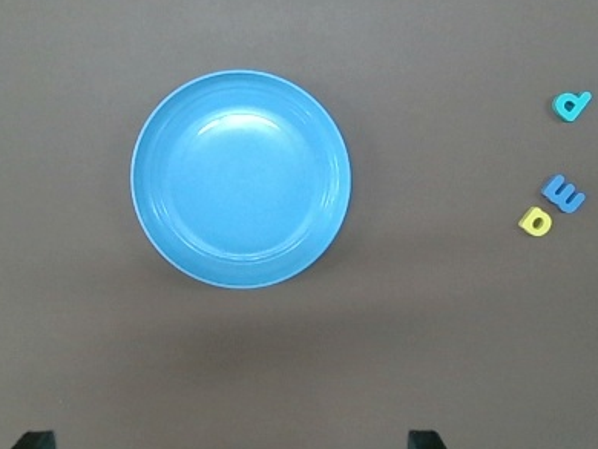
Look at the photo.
Input: Estimate the distance between the camera and pixel (358,379). [centimeters]
Output: 59.8 centimetres
Input: Estimate the distance between the camera and pixel (289,399). [centimeters]
Output: 59.7 centimetres
Input: Estimate the distance between the camera and pixel (336,155). [centimeters]
Output: 53.7 centimetres
Input: Estimate the distance between the camera and pixel (371,124). [centimeters]
Output: 55.6 centimetres
Input: Estimate the distance between the camera and pixel (489,365). [centimeters]
Output: 60.3 centimetres
